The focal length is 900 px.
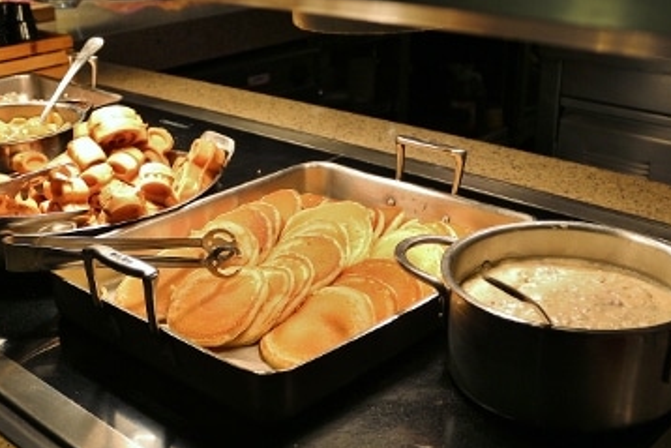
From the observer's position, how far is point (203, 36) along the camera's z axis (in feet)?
8.64

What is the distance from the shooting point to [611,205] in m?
1.30

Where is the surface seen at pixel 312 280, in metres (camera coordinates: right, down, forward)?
(-0.03, 0.06, 0.98)

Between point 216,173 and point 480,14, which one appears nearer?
point 480,14

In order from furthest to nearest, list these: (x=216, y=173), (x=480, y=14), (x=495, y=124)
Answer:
(x=495, y=124) → (x=216, y=173) → (x=480, y=14)

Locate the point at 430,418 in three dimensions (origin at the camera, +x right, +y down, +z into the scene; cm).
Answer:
(9, 18, 82)

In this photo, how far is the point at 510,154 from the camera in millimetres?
1527

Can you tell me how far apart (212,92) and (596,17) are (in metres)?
1.66

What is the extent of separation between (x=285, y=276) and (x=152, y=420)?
224 millimetres

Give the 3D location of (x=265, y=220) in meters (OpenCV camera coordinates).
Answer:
(-0.09, 0.00, 1.13)

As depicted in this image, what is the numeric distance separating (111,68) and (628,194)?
1295mm

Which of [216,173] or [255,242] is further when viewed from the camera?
[216,173]

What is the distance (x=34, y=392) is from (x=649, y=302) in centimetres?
58

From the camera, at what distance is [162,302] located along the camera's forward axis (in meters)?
0.95

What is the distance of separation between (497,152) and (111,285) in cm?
76

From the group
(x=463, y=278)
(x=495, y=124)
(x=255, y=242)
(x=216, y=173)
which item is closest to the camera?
(x=463, y=278)

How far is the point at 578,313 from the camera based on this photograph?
803 mm

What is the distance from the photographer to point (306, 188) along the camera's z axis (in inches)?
51.5

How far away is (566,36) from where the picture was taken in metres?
0.35

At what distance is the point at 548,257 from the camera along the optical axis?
36.5 inches

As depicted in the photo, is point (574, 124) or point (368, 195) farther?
point (574, 124)

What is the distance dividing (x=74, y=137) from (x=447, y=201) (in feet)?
1.97

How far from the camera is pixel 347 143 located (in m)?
1.53
